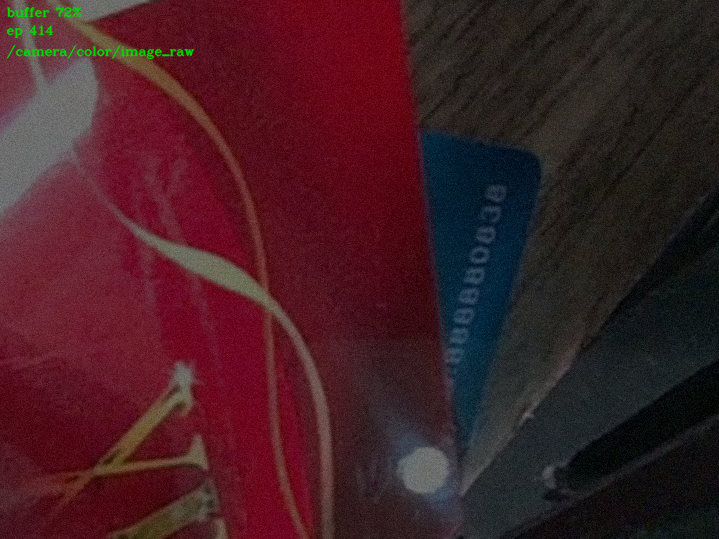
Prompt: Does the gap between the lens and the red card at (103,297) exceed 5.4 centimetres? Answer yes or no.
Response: Yes.

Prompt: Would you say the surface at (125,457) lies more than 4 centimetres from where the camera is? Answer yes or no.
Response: Yes.

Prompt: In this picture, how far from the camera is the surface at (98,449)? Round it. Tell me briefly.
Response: Looks like 9 centimetres.

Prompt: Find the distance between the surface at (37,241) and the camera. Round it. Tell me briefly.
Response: Roughly 8 centimetres from the viewpoint.

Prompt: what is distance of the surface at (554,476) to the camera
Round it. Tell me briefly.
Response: Somewhere near 14 centimetres.

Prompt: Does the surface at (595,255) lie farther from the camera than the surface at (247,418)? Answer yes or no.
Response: Yes.

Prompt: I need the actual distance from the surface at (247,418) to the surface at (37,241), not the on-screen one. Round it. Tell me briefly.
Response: It comes to 3 centimetres.

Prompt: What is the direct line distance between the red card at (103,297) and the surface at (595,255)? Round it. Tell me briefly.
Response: approx 7 centimetres

